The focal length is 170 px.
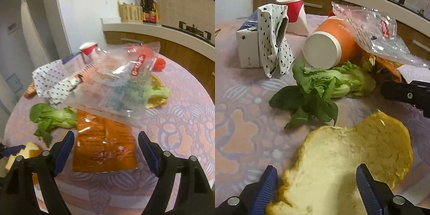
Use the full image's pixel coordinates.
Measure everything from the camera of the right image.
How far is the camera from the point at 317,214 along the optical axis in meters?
0.09

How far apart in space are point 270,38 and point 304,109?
7.6 cm

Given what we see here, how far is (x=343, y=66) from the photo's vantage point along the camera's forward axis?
18.4cm

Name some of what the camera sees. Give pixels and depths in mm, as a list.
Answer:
- bread slice (345, 178): 115 mm

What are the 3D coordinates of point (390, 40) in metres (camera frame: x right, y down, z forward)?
(0.102, -0.104, 0.223)

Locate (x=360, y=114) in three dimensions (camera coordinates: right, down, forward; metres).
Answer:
(0.042, 0.007, 0.182)

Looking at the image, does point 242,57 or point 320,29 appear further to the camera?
point 320,29

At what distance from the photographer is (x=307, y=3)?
1.677 ft

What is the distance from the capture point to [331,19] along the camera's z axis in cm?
25.9

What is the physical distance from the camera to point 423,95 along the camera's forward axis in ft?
0.39

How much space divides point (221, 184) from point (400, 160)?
140 mm

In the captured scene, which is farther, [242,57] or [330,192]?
[242,57]

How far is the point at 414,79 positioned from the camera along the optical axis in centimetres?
28.4

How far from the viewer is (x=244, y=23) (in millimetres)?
182

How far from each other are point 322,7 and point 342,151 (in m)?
0.56

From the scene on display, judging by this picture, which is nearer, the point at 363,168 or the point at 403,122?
the point at 363,168

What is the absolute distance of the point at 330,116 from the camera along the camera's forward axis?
5.74 inches

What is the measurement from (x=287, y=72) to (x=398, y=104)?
15.4cm
